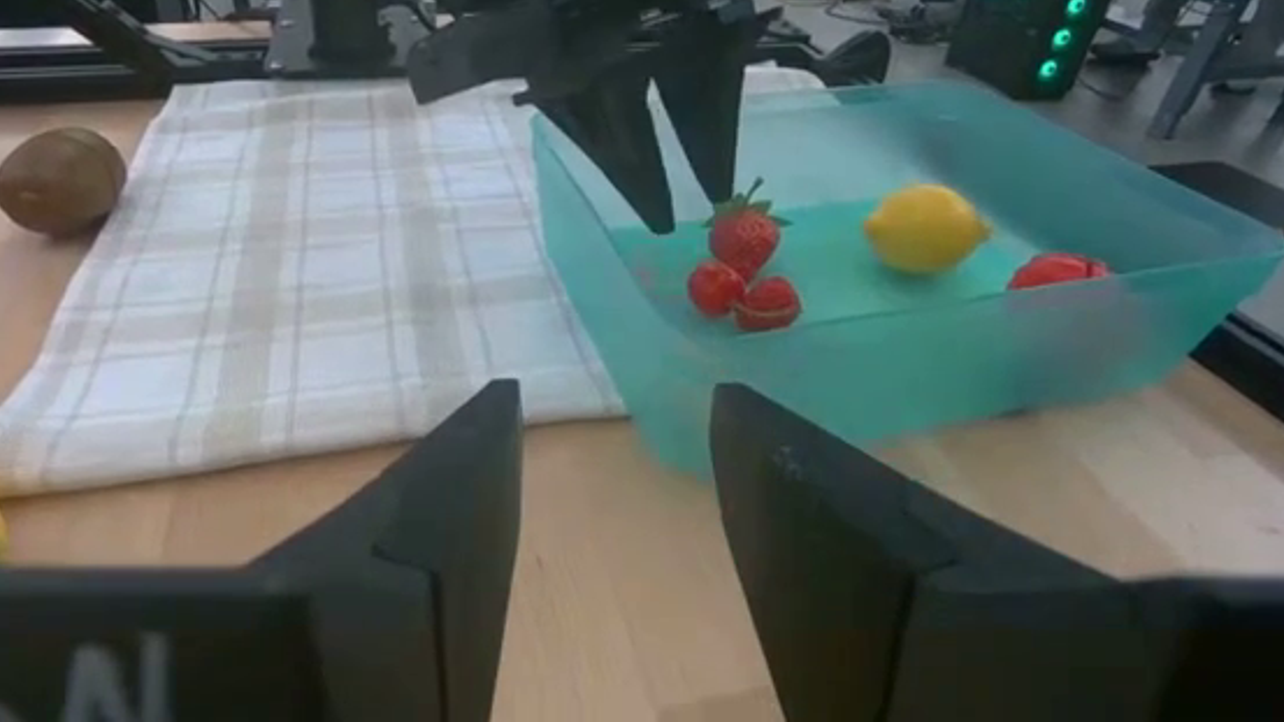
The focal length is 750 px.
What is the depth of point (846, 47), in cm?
58.9
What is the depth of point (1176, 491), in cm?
27.3
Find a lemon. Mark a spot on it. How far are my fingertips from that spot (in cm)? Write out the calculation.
Where the fingertips would meet: pixel (617, 427), depth ≈ 10.9 cm
Lemon: pixel (927, 230), depth ≈ 35.5 cm
Forward = object depth − fingertip depth = 35.5 − 10.9 = 24.6 cm
Right of the fingertips ≈ 17.2 cm
Down from the fingertips ≈ -5.1 cm
Straight-line distance = √(forward² + right² + down²) = √(24.6² + 17.2² + (-5.1)²) = 30.4 cm
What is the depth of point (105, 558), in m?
0.24
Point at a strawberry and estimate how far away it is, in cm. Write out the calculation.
Location: (767, 312)
Edges: (735, 312), (798, 297)
Size in pixels = √((798 − 735)² + (312 − 297)²) = 65 px
True size ≈ 2.8 cm
Depth = focal length × true size ÷ size in pixels = 750 × 2.8 ÷ 65 = 32.3 cm
